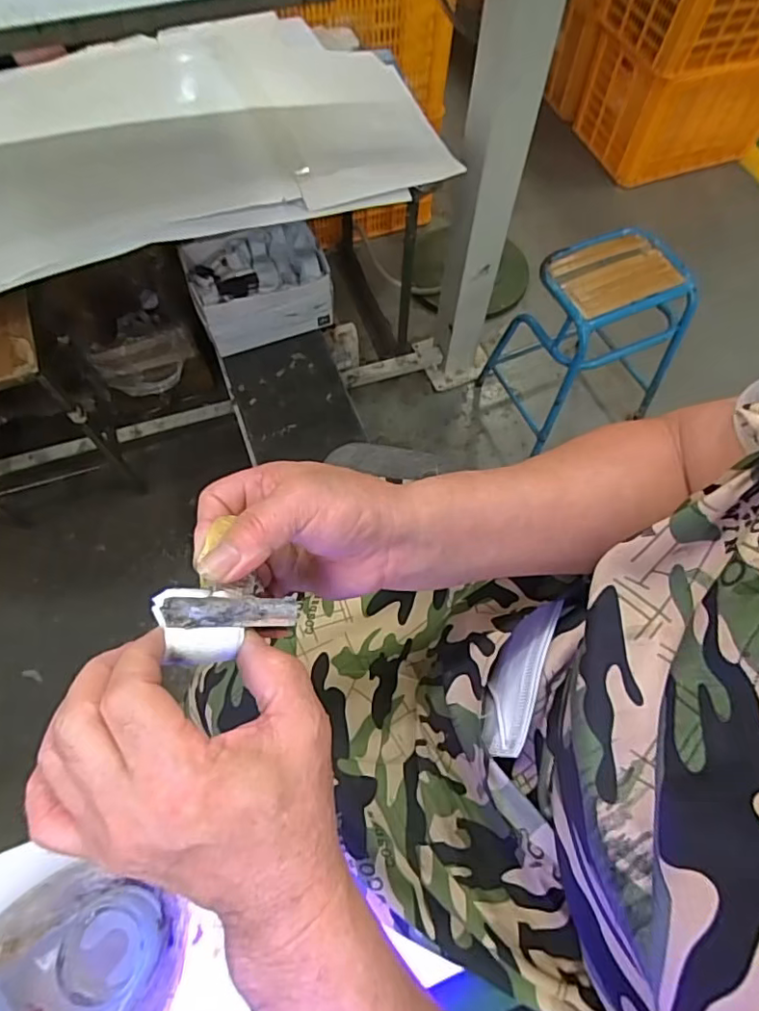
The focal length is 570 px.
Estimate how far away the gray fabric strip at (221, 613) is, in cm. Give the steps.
Opposite edges: (159, 610), (300, 610)
True size ~ 7.0 cm
Apparent size = 300 - 159 = 141 px
Depth = focal length * true size / apparent size = 570 * 7.0 / 141 = 28.3 cm
